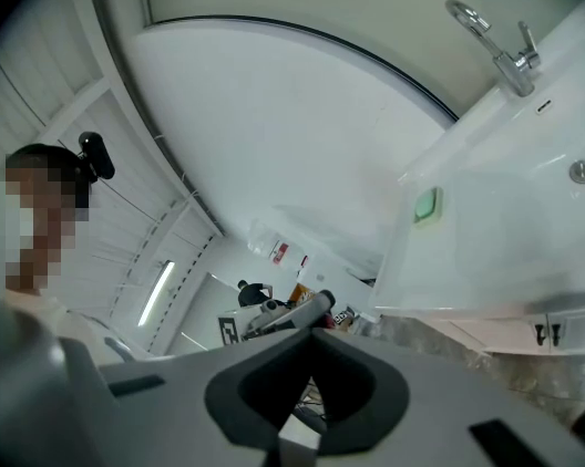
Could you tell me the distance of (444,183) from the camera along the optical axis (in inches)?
13.83

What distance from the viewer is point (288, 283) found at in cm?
365.4

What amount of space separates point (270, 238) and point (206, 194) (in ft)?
4.967

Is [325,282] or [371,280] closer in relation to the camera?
[325,282]

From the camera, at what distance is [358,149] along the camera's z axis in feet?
1.967

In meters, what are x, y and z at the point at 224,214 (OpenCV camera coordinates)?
(-1.139, -0.331, 2.735)

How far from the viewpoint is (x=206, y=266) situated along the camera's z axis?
12.775ft

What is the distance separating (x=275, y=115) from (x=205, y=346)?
4.922m

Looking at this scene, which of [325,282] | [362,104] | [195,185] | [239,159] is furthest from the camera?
[195,185]

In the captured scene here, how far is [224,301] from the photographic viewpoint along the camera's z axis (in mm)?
3722

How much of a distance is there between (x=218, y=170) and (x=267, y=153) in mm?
751

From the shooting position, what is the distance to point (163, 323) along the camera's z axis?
3470 millimetres

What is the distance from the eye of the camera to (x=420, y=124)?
1.252 ft

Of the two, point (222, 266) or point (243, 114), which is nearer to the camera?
point (243, 114)

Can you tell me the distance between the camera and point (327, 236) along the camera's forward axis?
141.8 centimetres

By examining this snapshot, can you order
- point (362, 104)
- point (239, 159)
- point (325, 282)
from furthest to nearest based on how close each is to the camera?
point (325, 282)
point (239, 159)
point (362, 104)

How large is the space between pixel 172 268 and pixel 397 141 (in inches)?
122.64

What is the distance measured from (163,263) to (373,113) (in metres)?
3.658

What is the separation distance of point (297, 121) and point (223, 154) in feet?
2.502

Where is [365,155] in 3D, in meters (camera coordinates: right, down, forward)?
(0.282, -0.316, 0.603)

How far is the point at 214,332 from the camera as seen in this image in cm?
357.4

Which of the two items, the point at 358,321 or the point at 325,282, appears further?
the point at 358,321

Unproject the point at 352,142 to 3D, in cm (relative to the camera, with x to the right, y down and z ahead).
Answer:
(22.6, -35.8, 58.4)
